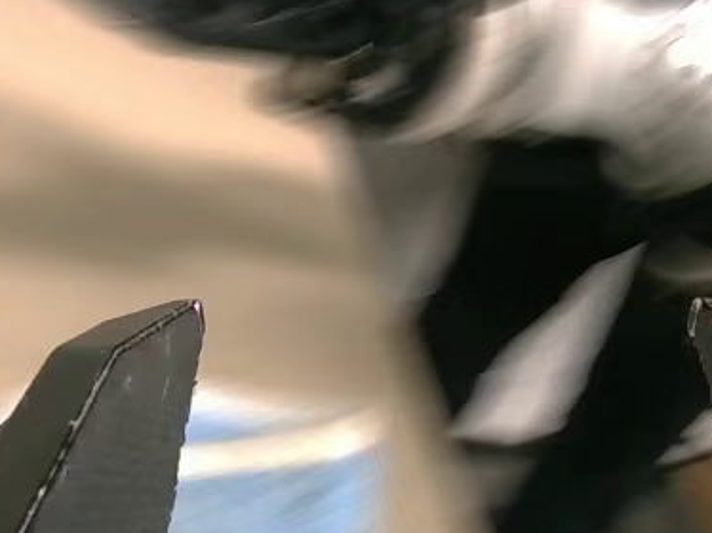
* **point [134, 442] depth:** 80 mm
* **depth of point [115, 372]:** 75 mm
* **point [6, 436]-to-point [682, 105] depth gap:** 201 mm
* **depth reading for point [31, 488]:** 62 mm
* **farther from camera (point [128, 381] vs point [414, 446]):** point [414, 446]
